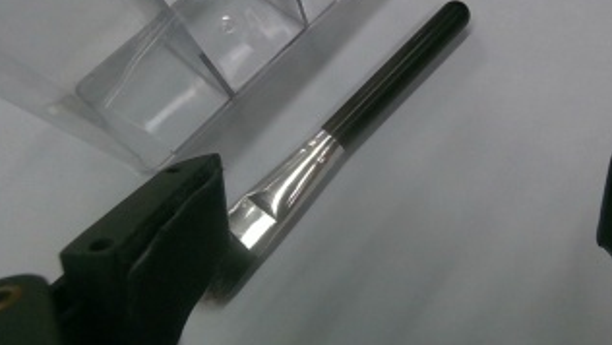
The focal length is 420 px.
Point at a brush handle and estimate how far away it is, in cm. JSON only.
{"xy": [392, 80], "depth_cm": 15.2}
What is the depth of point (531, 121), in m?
0.154
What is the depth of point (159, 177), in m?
0.081
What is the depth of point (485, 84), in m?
0.160
